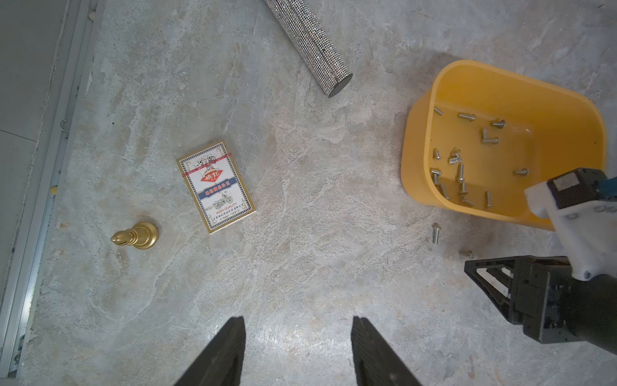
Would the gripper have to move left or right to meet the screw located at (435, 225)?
Right
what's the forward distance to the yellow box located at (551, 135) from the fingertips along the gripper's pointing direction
26.0 centimeters
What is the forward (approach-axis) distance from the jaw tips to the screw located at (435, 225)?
18.7 centimeters
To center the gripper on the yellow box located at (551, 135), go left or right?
Right
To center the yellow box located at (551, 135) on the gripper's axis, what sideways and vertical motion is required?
Right by 36.6 centimeters and up by 2.4 centimeters
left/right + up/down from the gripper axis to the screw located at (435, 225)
Right by 18.4 centimeters and down by 7.6 centimeters
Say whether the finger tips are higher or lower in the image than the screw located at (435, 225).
Lower
